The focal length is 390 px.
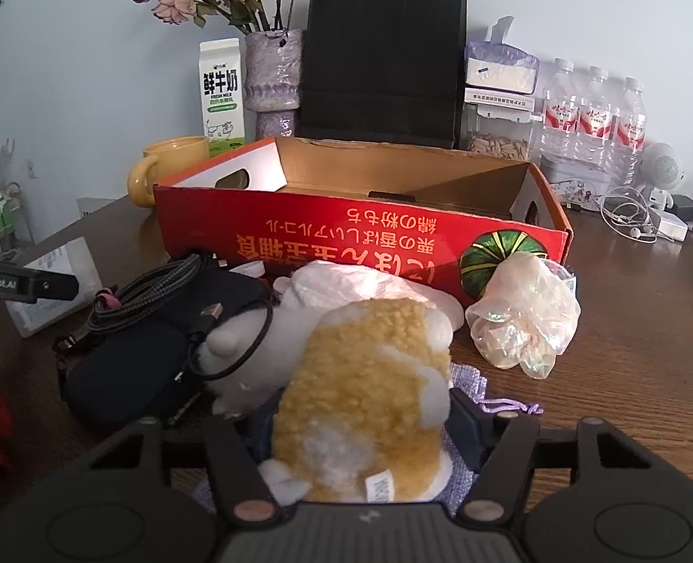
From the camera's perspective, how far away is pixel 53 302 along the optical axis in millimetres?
236

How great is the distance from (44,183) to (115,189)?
523 mm

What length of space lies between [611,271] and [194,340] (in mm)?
370

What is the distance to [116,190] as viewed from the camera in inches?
40.42

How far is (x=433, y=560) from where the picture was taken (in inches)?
1.64

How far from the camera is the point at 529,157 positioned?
0.511 meters

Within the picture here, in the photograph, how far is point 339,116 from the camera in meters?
0.595

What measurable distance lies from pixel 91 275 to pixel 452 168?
0.386m

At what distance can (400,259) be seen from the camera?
0.855 ft

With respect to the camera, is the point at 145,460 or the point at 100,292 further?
the point at 100,292

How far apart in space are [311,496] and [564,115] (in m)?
0.635

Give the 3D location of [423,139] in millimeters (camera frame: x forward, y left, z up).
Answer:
(558, -115, 217)

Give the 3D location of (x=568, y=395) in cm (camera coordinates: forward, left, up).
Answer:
(19.1, -12.7, -6.5)

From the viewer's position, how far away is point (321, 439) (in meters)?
0.096

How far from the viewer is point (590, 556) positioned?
36 millimetres

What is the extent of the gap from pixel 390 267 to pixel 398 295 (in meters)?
0.029

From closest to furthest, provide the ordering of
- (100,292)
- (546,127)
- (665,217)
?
1. (100,292)
2. (665,217)
3. (546,127)

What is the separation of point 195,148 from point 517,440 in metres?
0.496

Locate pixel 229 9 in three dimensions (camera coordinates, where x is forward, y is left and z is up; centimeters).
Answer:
(55.8, 21.9, 49.4)

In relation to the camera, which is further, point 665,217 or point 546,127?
point 546,127

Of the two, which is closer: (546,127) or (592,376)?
(592,376)

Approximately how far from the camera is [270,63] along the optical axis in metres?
0.575

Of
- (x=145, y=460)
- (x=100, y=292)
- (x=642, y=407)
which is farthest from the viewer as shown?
(x=100, y=292)
